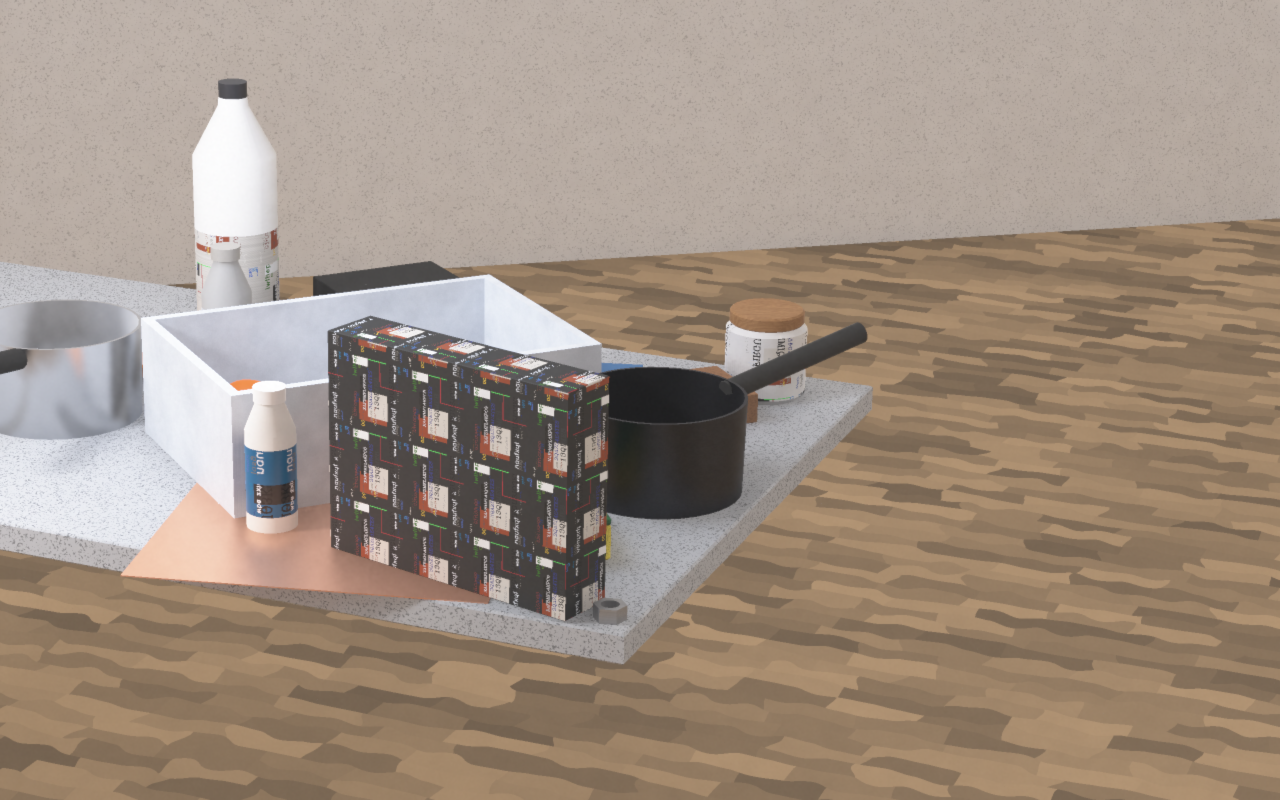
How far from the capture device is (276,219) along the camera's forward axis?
292.1 cm

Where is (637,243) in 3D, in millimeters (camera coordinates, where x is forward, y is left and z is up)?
(6137, 6, 349)

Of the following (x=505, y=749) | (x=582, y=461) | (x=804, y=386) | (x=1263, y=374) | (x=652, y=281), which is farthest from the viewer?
(x=652, y=281)

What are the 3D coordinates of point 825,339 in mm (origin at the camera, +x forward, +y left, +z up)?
(2723, -184, 60)

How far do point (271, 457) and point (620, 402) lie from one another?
38.0cm

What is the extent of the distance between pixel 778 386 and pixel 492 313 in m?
0.309

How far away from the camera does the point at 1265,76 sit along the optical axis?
645.0 centimetres

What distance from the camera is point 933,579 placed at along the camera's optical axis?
4.416 meters

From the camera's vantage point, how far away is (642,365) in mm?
2895

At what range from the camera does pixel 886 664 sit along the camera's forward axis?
4101 mm

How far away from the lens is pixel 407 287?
284.4cm

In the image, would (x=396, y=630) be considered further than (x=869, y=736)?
Yes

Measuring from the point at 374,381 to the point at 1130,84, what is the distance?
4.247 m

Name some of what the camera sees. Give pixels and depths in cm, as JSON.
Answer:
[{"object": "jar", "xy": [765, 341], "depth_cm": 285.8}, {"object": "pot", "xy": [69, 376], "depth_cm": 272.1}]

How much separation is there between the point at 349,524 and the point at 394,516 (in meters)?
0.057

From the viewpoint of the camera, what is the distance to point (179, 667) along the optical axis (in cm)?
403.5

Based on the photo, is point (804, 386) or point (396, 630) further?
point (396, 630)

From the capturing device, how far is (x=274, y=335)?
2.788m
